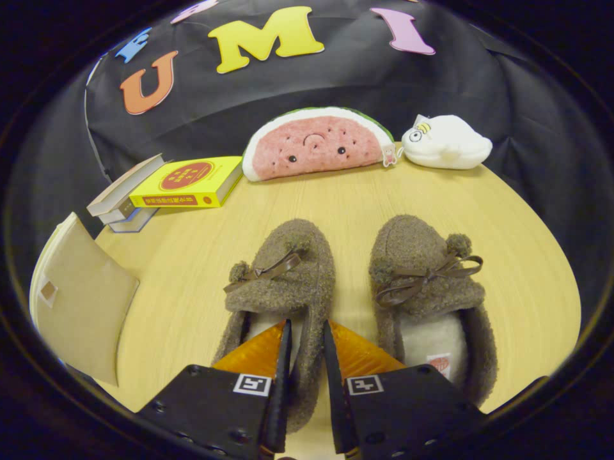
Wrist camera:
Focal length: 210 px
In this picture, how far from the camera is pixel 416,191 (cm)? Roughly 32.3 cm.
How far from the camera would you say pixel 421,113 is (cm)? Roughly 50.5 cm.
What depth does the camera see pixel 335,108 at (cm)? Roughly 32.0 cm.
At what distance from the camera does pixel 220,215 appear (cm)? Roughly 35.7 cm.
Estimate the distance from the camera to pixel 387,204. Answer in cm. Roughly 30.7 cm.
What's the depth to pixel 293,129 (cm)? Roughly 33.9 cm.
Let me know whether pixel 238,114 is farther from the camera than 40 cm. (yes/no) Yes.
